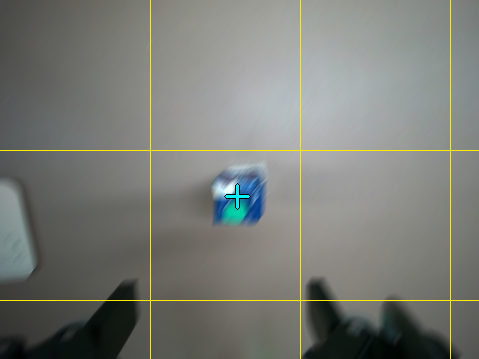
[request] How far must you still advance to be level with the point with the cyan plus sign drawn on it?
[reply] ~26 centimeters.
